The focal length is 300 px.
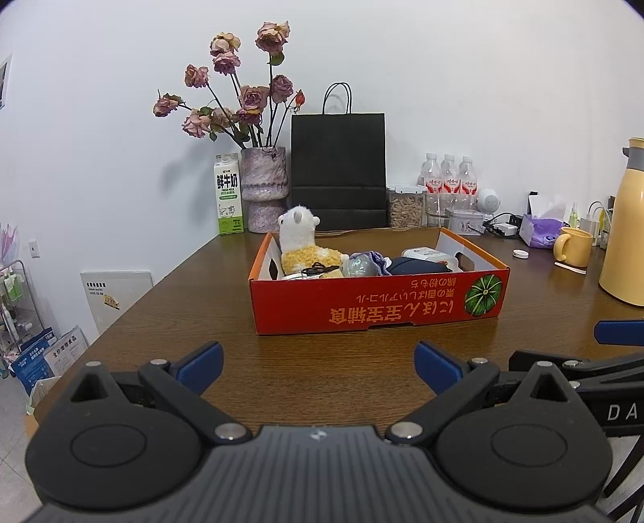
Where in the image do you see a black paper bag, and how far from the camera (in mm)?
(338, 169), 767 mm

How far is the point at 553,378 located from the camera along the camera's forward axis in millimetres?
70

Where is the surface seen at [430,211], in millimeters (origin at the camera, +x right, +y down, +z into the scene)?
(303, -160, 777)

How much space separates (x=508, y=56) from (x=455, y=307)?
96.9 centimetres

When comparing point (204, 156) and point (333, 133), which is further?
point (204, 156)

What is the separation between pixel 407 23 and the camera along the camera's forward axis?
0.683m

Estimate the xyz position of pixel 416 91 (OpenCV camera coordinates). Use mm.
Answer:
(295, -542, 769)

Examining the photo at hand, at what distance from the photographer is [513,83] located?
718 mm

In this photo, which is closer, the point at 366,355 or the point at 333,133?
the point at 366,355

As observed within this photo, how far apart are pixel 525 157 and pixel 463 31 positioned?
1.579 ft

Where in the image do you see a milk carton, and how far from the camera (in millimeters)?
[230,197], 817 millimeters

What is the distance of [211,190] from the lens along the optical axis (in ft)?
2.978

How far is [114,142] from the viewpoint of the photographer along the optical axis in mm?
848

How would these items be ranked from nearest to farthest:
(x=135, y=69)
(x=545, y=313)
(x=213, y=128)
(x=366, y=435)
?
(x=366, y=435) < (x=545, y=313) < (x=213, y=128) < (x=135, y=69)

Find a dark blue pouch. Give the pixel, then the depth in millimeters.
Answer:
(419, 266), 396 millimeters

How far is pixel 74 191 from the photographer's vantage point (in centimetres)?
91.2

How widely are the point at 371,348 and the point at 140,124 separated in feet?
3.402

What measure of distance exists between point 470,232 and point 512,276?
31.5cm

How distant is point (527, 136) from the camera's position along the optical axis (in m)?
0.780

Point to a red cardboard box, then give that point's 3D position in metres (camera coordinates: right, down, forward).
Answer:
[378, 304], at (0.068, 0.041, 0.339)

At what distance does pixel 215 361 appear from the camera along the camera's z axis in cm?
13.2

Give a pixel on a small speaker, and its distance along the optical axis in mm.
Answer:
[488,199], 810 mm
